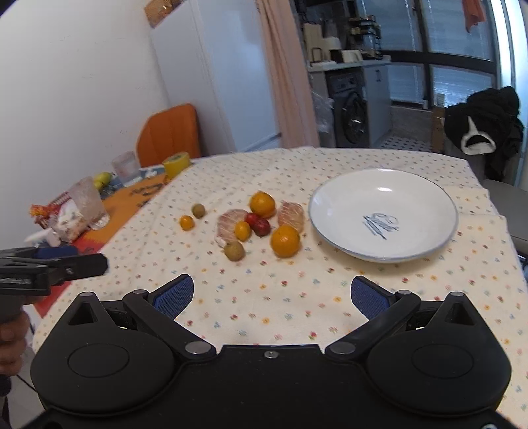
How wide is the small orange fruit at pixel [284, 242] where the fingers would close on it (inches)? Something like 1.5 inches.
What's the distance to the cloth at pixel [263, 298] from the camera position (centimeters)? 27.0 centimeters or so.
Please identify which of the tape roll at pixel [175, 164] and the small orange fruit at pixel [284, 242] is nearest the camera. It's the small orange fruit.
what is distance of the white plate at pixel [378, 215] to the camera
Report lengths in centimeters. Estimated at 33.8 centimeters.
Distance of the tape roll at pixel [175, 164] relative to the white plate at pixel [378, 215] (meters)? ~0.537 meters
